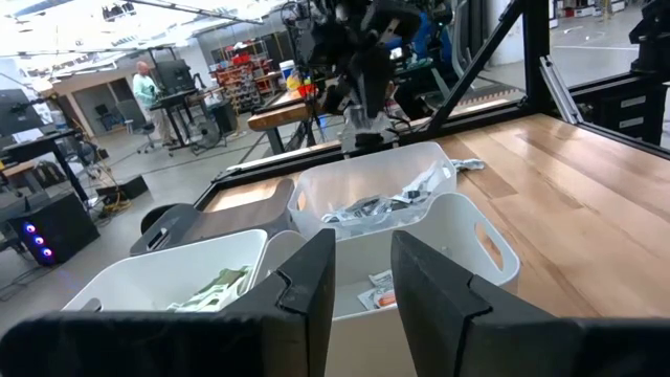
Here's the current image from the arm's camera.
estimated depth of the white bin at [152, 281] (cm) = 39.5
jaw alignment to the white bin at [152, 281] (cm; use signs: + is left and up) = [22.9, -17.8]
